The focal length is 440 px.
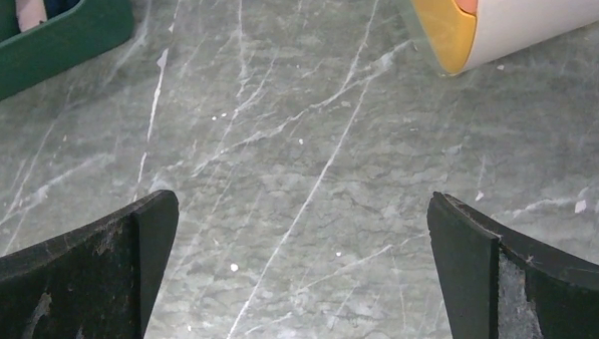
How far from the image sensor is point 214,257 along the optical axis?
41.5 centimetres

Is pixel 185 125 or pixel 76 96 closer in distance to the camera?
pixel 185 125

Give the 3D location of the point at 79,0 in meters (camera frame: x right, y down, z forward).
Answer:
(-0.218, -0.168, 0.430)

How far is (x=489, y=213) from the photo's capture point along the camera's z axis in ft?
1.182

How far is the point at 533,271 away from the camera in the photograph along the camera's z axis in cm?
7.6

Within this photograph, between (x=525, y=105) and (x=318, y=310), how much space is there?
0.827 ft

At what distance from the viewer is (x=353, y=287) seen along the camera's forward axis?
1.243 feet

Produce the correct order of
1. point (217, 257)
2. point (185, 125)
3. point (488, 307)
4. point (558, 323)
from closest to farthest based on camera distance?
point (558, 323) < point (488, 307) < point (217, 257) < point (185, 125)

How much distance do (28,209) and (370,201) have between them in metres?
0.362

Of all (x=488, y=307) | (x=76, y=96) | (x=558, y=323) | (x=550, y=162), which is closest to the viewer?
(x=558, y=323)

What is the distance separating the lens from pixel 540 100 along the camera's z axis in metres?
0.362

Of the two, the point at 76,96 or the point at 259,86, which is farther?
the point at 76,96

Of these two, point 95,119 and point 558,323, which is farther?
point 95,119

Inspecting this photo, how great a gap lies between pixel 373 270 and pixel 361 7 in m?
0.248

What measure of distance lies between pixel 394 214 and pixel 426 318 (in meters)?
0.089

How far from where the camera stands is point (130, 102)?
464 mm

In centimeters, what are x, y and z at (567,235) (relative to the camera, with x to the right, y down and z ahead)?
(21.6, 5.3, 34.3)

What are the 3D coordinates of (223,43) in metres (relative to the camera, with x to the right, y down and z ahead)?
(-0.078, -0.130, 0.447)

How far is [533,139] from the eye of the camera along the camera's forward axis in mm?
359

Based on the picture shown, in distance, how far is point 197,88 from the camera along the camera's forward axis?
0.447 metres

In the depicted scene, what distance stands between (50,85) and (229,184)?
249 mm

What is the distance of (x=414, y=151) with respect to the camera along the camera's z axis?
15.06 inches

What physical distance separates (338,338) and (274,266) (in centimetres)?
8.3
